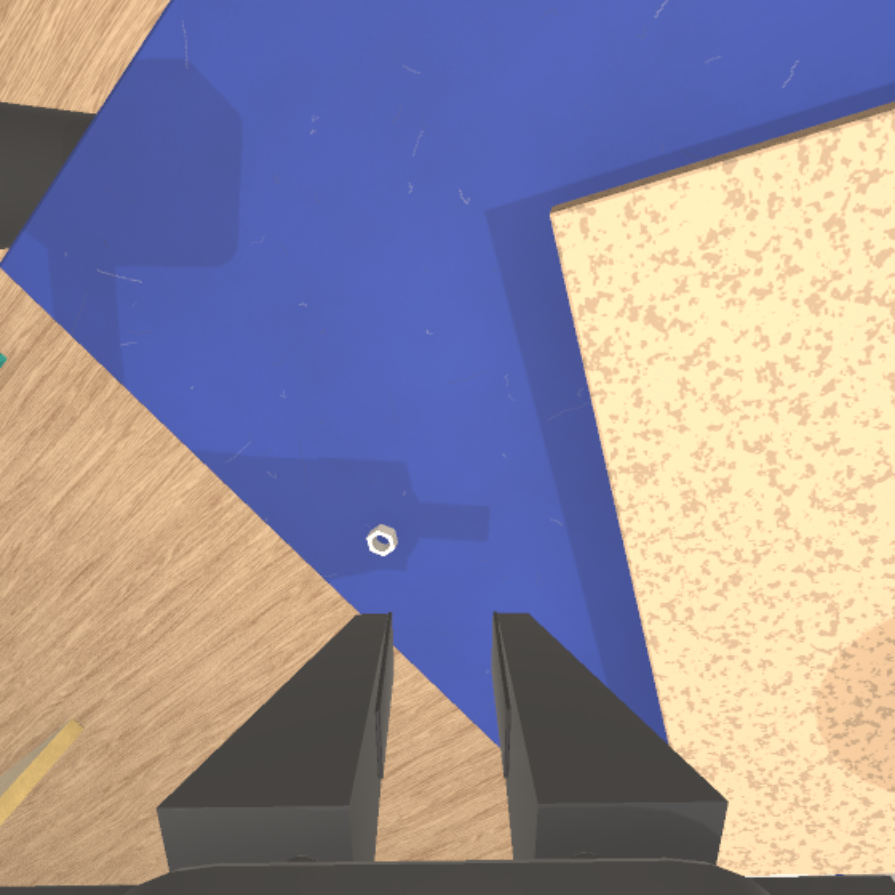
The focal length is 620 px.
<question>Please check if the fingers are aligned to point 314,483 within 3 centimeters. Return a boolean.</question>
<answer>false</answer>
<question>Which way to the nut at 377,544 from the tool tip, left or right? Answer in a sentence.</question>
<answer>In this image, the nut at 377,544 sits on the gripper's left.</answer>
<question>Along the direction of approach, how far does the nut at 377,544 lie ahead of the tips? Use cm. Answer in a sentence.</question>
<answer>The fingertips would come level with the nut at 377,544 after a forward move of 9.1 centimeters.</answer>
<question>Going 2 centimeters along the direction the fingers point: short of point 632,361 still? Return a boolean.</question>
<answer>true</answer>
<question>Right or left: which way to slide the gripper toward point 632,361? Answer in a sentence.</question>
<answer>Compared with the jaws, point 632,361 is off to the right.</answer>
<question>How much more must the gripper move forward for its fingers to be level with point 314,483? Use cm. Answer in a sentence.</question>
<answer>In the pointing direction, the distance still to close between the jaws and point 314,483 is 9.5 centimeters.</answer>
